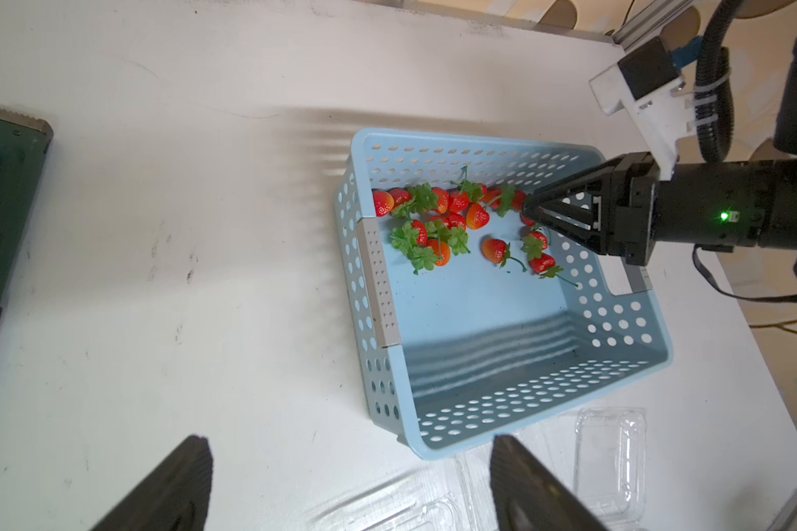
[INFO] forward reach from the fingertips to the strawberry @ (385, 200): 0.250m
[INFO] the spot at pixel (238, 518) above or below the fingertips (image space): below
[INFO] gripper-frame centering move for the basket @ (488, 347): right: 0.135m / down: 0.140m
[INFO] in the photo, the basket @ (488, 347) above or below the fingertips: above
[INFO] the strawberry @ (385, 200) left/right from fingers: right: 0.033m
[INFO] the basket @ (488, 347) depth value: 0.339m
